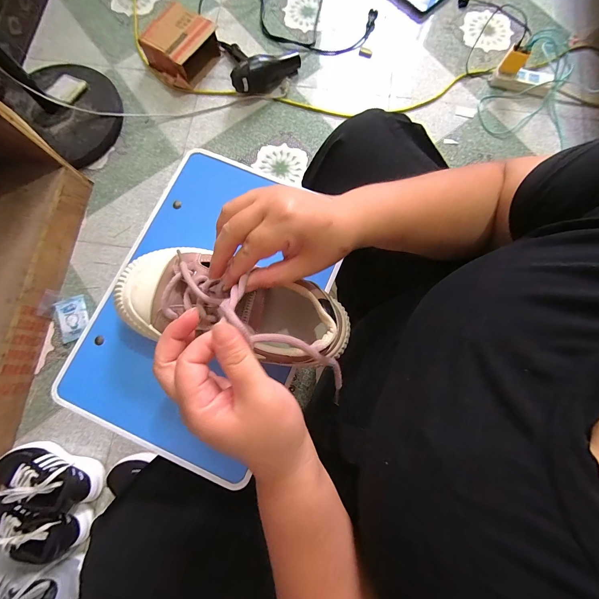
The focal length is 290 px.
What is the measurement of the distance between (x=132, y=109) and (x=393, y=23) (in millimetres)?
915

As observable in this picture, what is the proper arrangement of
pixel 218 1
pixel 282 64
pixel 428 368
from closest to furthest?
pixel 428 368 → pixel 282 64 → pixel 218 1

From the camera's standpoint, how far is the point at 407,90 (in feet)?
3.00

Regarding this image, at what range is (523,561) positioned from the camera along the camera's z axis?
127 mm

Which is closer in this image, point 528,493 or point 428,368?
point 528,493

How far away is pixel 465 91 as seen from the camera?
910mm

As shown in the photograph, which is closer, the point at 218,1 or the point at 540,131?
the point at 540,131

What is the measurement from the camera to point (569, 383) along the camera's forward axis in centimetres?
15.1

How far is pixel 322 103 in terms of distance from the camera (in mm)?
917

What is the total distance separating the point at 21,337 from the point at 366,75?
122.9 centimetres

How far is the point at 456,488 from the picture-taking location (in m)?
0.15

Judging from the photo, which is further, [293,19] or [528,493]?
[293,19]

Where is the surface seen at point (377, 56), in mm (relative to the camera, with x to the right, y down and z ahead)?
(258, -802, 935)

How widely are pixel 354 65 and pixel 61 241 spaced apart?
103.2 cm

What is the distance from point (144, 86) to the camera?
92.1cm

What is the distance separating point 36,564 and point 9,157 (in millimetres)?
927

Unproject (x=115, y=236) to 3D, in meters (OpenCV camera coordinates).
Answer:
(-0.533, -0.181, 0.823)

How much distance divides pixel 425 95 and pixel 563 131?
441 millimetres

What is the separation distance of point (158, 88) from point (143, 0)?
42.5 centimetres

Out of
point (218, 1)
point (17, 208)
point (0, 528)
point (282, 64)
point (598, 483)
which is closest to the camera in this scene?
point (598, 483)

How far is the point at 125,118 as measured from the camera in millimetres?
897

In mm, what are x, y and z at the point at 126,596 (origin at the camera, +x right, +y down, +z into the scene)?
(-175, 300, 291)

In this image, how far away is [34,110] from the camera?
84.2cm
